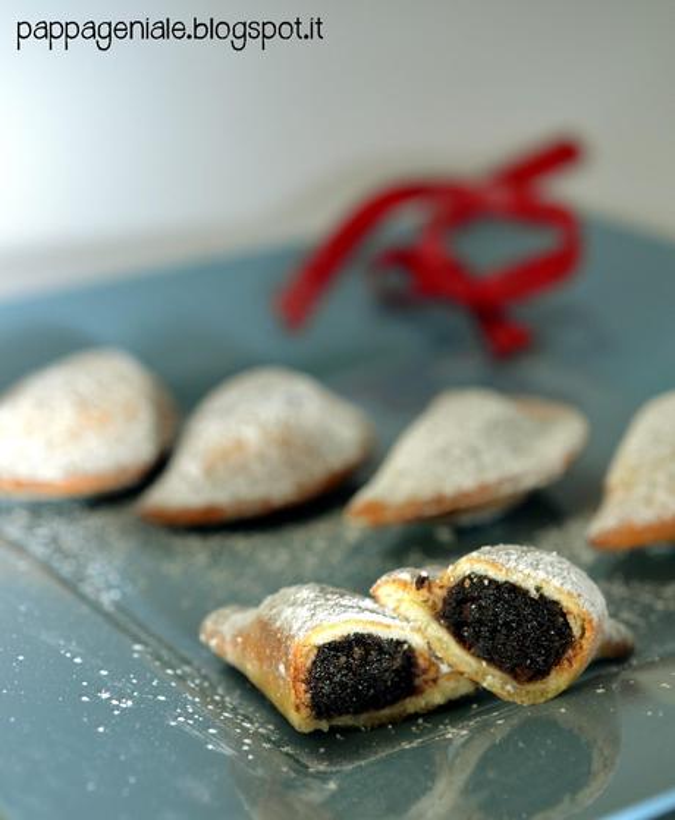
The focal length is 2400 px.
Input: Along its longest axis, how long is the pastry at (333, 657)?
A) 5.8 cm
B) 9.6 cm
Output: A
Input: From where this photo was taken, how far away is the pastry at (333, 657)?
A) 35.6 cm
B) 51.1 cm
C) 17.2 cm
D) 24.7 cm
Output: B
Input: How long is the dark poppy seed filling at (506, 627) physically?
Output: 2.8 cm
Input: Distance of the pastry at (333, 657) relative to the dark poppy seed filling at (506, 627)?
A) 5.6 cm
B) 3.8 cm
Output: B
